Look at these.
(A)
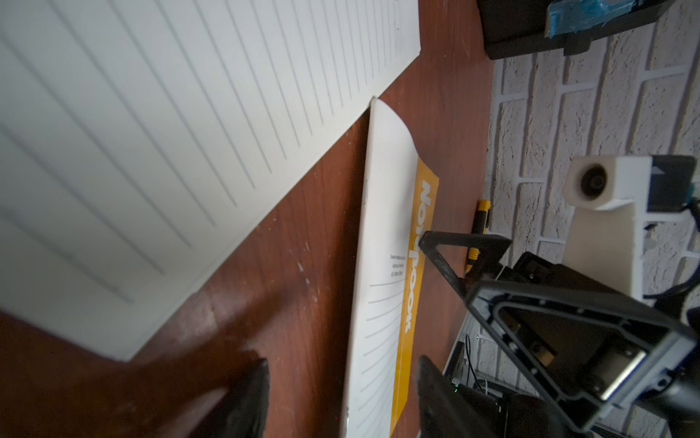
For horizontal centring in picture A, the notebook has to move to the right.
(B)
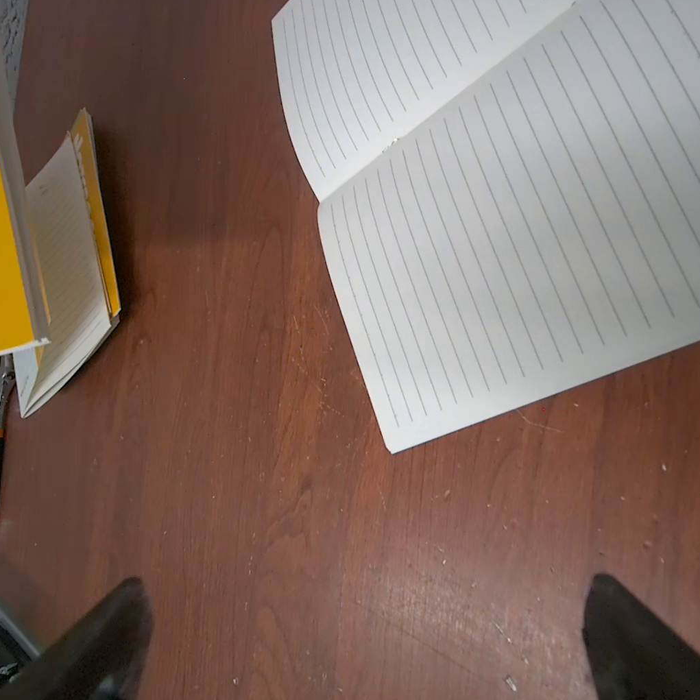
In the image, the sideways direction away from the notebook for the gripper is left.
